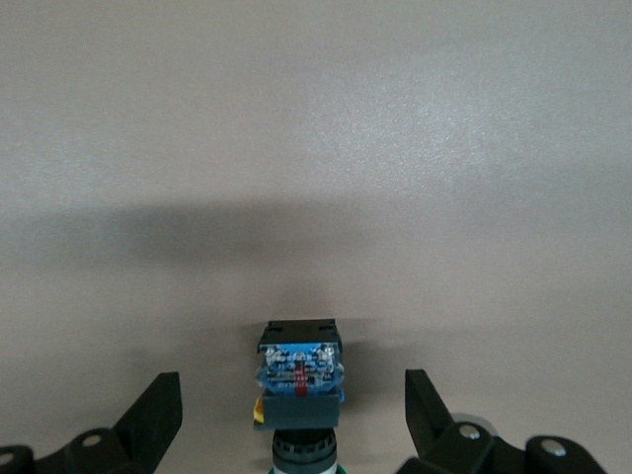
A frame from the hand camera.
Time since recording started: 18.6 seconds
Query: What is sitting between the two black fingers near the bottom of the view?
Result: A small black and clear blue device with electronics visible inside is between the fingers.
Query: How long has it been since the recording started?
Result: It has been 18.6 seconds since the recording started.
Query: Depth of the spot at 569,180 from the viewer? (in millimeters) Roughly is fine.
Result: 170
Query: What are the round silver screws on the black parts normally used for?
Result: Fastening parts together
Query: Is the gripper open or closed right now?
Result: It is open
Query: What's the distance from my viewpoint to the button at 298,379? (in millimeters) Roughly is fine.
Result: 151
Query: Determine whether the spot at 499,198 or the spot at 155,400 is closer to the camera.
Result: spot at 155,400
Query: Depth reading at the spot at 145,246? (in millimeters) Roughly is fine.
Result: 176
